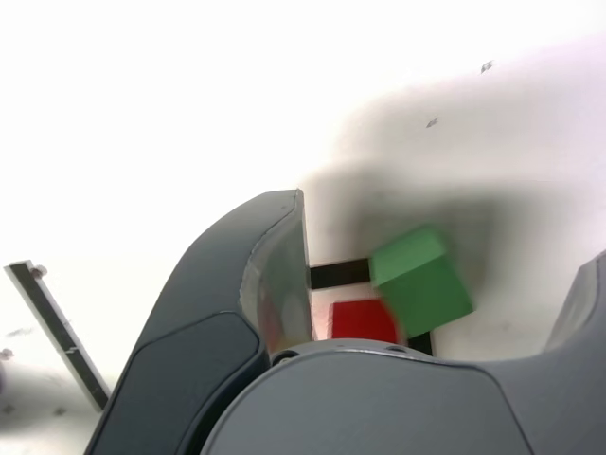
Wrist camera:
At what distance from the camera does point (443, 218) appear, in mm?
215 mm
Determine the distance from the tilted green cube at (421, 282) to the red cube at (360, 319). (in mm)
57 mm
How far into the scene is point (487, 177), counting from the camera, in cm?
20.3 cm
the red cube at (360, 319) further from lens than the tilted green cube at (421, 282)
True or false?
true
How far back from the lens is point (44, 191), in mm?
237 mm
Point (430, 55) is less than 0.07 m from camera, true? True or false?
false
